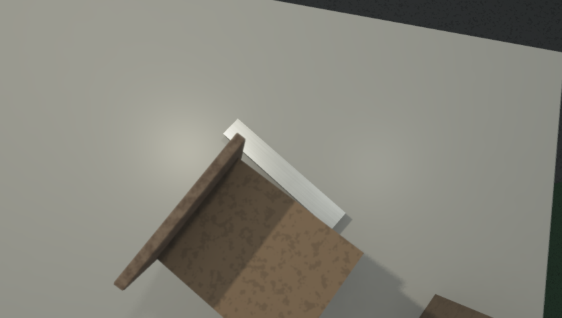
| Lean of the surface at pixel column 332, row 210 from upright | 90° |
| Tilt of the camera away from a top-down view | 14° |
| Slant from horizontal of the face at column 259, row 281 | 0° |
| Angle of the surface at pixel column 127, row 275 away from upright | 76° |
